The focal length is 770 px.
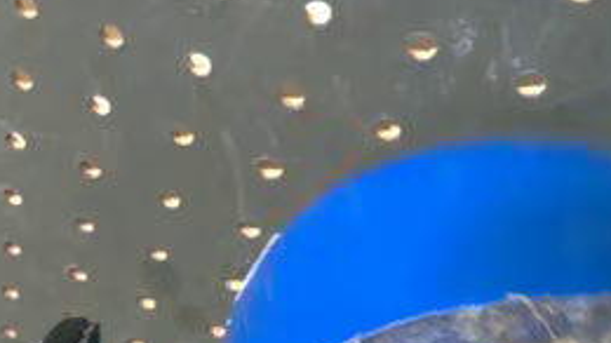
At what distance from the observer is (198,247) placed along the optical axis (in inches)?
7.38

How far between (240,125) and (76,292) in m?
0.078

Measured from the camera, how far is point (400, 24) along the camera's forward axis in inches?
5.67

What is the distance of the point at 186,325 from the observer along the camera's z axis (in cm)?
20.4

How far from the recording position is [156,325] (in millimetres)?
207

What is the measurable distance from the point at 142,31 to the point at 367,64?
4.7cm

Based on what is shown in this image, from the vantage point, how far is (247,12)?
0.149 metres

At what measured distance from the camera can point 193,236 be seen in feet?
0.610

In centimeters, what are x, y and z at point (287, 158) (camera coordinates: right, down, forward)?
(-0.4, -0.3, 16.7)

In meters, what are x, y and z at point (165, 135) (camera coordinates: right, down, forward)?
(-0.032, -0.008, 0.170)

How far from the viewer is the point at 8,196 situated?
19.2 centimetres

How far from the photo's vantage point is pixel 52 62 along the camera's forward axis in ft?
0.540

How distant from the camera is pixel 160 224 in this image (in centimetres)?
18.6

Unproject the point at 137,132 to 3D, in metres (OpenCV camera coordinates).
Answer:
(-0.038, -0.009, 0.171)
